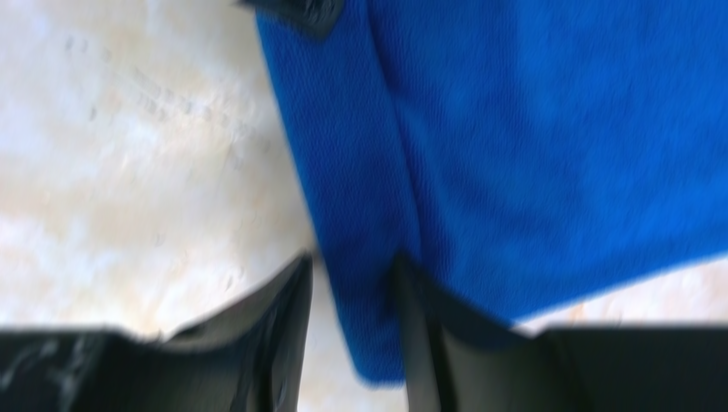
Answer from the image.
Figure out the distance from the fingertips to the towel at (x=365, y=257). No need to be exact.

15 mm.

